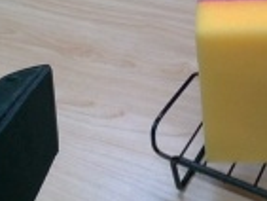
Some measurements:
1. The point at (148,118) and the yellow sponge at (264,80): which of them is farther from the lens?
The point at (148,118).
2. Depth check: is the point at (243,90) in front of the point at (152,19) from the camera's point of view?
Yep.
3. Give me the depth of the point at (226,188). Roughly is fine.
Approx. 30 centimetres.
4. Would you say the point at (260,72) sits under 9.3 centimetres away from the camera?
Nope.
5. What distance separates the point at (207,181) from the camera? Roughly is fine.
Approx. 30 centimetres.
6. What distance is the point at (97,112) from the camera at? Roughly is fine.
Approx. 37 centimetres.
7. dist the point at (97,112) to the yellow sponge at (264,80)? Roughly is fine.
Approx. 19 centimetres.
